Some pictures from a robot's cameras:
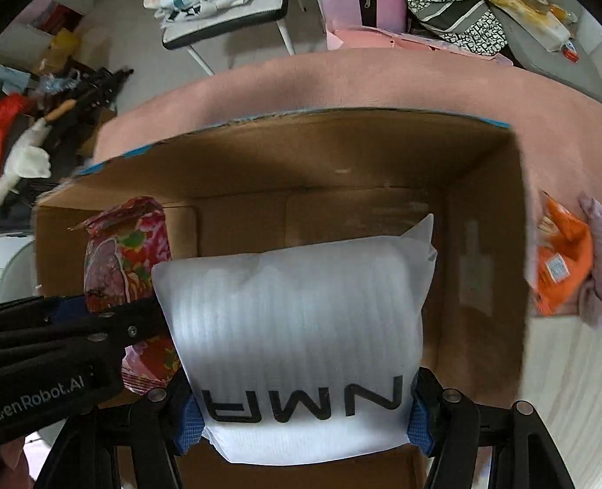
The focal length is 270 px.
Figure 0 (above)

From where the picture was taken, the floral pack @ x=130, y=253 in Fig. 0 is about 113 mm away.
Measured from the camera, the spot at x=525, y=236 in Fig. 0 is 78 mm away.
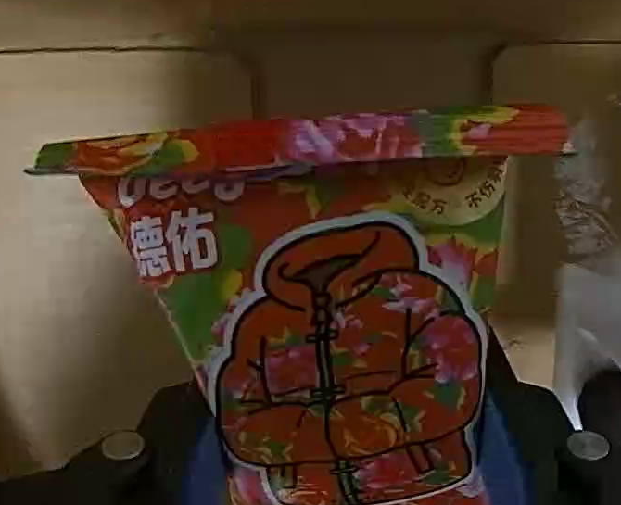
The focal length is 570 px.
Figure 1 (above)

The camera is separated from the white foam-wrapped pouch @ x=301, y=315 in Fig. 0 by 77 mm.
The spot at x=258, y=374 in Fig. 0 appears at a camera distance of 74 mm.
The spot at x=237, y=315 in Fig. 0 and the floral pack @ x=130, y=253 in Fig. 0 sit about 75 mm from each other.
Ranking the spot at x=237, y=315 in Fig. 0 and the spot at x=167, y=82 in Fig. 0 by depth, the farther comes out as the spot at x=167, y=82 in Fig. 0.
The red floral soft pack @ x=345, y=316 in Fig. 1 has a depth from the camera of 94 mm.
